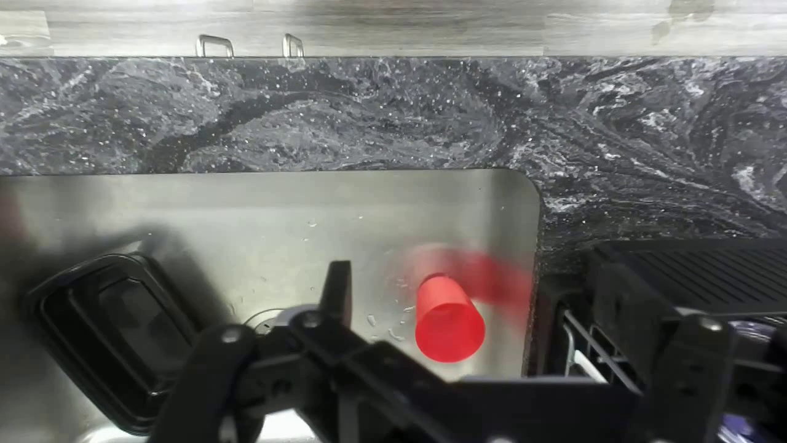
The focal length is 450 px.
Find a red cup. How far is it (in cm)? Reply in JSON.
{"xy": [450, 323], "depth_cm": 48.4}
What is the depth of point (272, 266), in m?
0.55
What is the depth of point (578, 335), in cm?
34.1
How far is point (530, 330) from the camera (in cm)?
42.3
